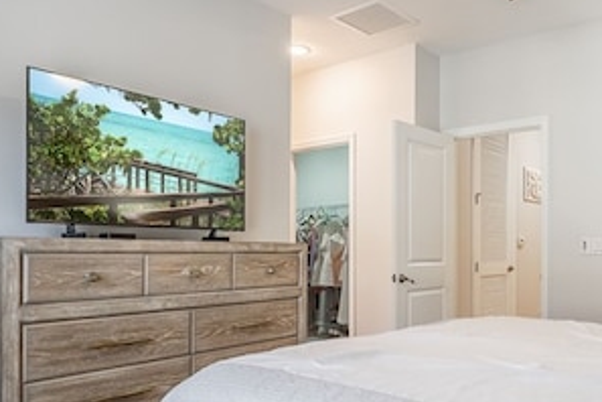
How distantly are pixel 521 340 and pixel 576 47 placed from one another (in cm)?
259

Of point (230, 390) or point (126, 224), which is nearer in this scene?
point (230, 390)

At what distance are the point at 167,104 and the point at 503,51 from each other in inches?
97.8

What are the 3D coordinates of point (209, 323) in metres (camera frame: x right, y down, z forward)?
(-0.38, 0.56, 2.52)

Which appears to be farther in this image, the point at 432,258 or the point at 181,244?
the point at 432,258

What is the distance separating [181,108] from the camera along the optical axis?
2.89 m

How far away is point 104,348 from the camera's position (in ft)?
7.25

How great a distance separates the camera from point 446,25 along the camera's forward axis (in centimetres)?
373

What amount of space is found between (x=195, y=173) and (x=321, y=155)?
2757 millimetres

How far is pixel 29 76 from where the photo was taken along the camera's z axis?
2.44 meters

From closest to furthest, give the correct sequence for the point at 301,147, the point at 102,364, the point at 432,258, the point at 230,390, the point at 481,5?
the point at 230,390 → the point at 102,364 → the point at 481,5 → the point at 432,258 → the point at 301,147

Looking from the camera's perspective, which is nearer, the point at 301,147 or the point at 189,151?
the point at 189,151

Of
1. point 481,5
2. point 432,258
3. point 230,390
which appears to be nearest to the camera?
point 230,390

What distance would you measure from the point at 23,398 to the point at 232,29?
2324 mm

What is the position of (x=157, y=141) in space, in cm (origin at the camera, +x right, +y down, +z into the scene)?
(-63, -27, 277)

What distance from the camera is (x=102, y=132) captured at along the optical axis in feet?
8.52

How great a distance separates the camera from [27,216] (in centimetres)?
240

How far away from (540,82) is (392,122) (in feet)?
3.64

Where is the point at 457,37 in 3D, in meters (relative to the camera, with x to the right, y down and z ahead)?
(1.17, -1.19, 3.93)

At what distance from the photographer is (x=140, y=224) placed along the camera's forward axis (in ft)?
8.85

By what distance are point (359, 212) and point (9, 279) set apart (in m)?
2.64

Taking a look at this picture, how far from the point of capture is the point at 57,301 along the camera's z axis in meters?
2.11

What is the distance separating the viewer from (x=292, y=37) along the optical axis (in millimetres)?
4168
